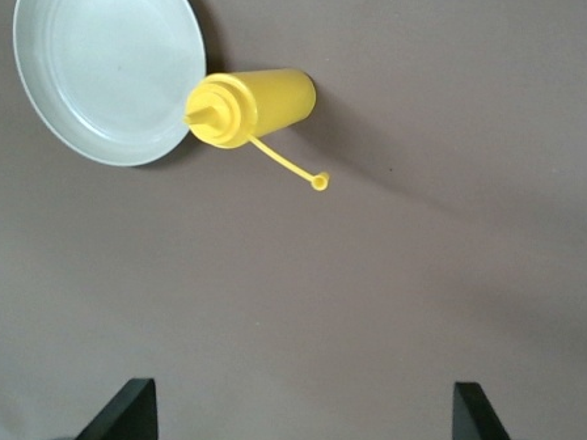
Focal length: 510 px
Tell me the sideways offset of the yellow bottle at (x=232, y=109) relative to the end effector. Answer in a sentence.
Laterally, the yellow bottle at (x=232, y=109) lies away from the gripper tips by 5.6 cm left.
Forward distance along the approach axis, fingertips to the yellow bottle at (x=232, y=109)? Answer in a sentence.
Projected onto the approach axis, the distance from the fingertips to the yellow bottle at (x=232, y=109) comes to 16.2 cm.
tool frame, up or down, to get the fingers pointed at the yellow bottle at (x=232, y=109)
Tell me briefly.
Move up.
